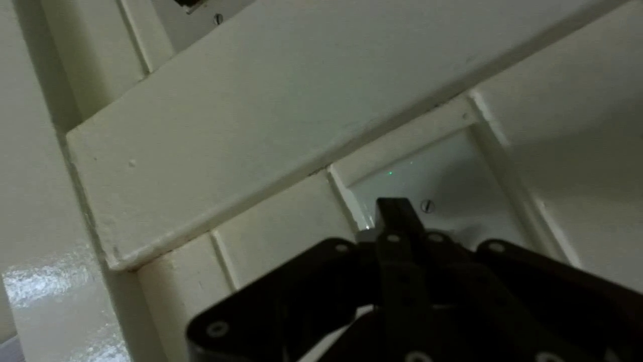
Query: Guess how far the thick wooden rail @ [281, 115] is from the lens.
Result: I'd say 196 mm.
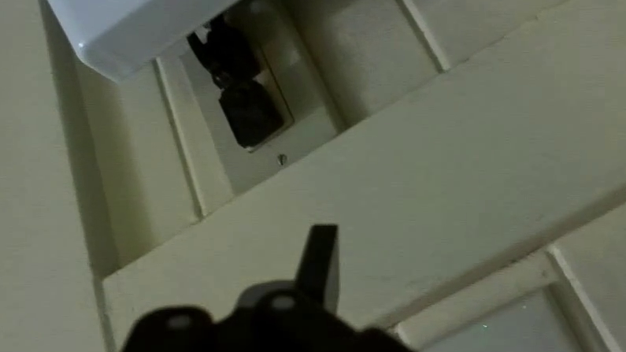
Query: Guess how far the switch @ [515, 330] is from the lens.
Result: I'd say 248 mm.
